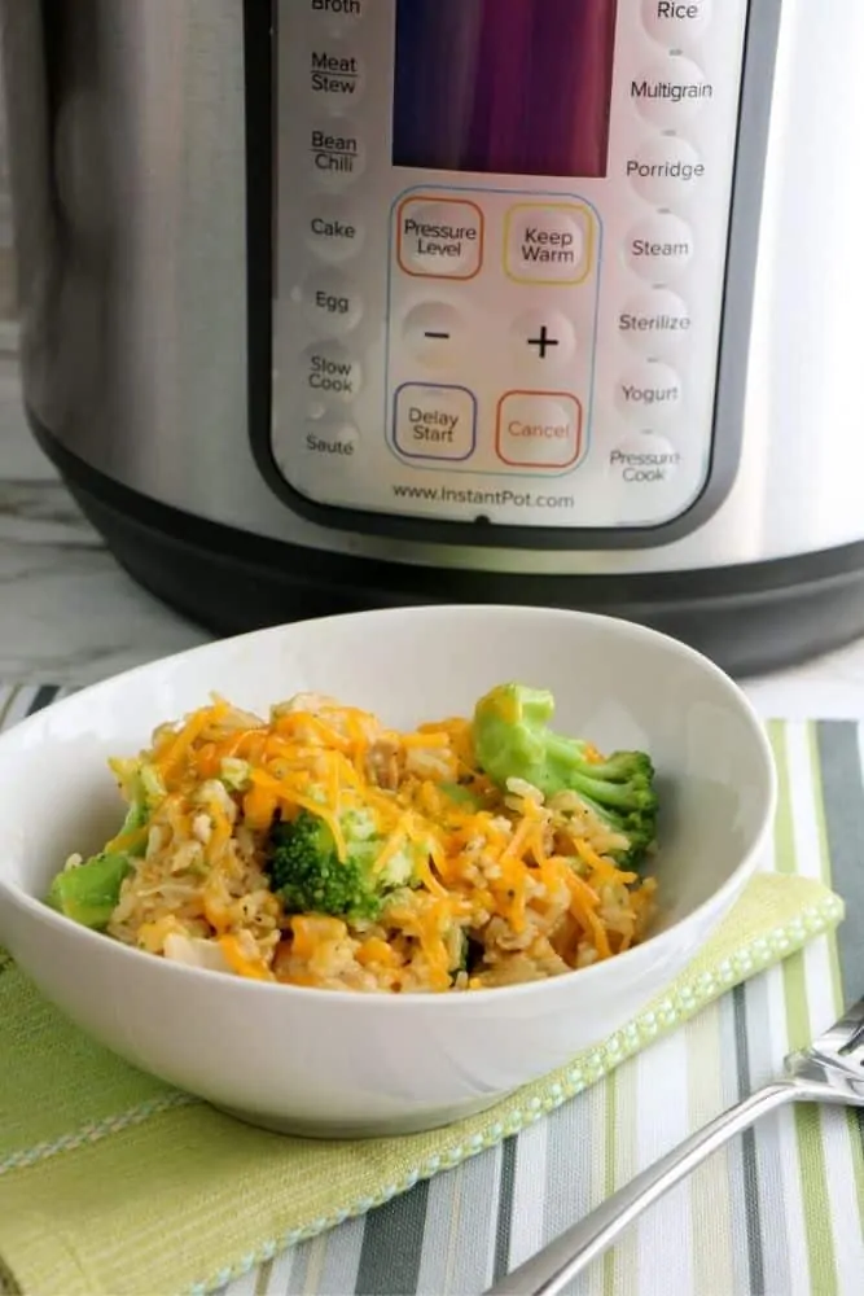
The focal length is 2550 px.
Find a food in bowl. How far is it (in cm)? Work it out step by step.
Pixel: (375, 849)
Endpoints: (69, 859), (654, 844)
Size in the image = sqrt((654 - 69)^2 + (859 - 844)^2) = 585 px
True size: about 13.8 cm
Distance from the camera = focal length * true size / size in the image = 2550 * 13.8 / 585 = 60.2 cm
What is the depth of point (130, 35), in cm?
69.7
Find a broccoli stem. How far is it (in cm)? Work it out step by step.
Pixel: (91, 889)
Endpoints: (61, 913), (128, 858)
Size in the image = sqrt((128 - 61)^2 + (913 - 858)^2) = 87 px
True size: about 2.0 cm
Distance from the camera = focal length * true size / size in the image = 2550 * 2.0 / 87 = 58.6 cm
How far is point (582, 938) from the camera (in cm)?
60.3
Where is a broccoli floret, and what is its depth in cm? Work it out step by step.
Pixel: (565, 763)
Endpoints: (477, 705), (656, 824)
Size in the image = sqrt((656 - 477)^2 + (824 - 705)^2) = 215 px
True size: about 5.4 cm
Distance from the camera = focal length * true size / size in the image = 2550 * 5.4 / 215 = 64.0 cm
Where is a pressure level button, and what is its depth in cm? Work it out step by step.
Pixel: (439, 237)
Endpoints: (397, 224), (482, 252)
Size in the image = sqrt((482 - 397)^2 + (252 - 224)^2) = 89 px
True size: about 2.4 cm
Distance from the camera = focal length * true size / size in the image = 2550 * 2.4 / 89 = 68.8 cm
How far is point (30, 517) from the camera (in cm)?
94.7
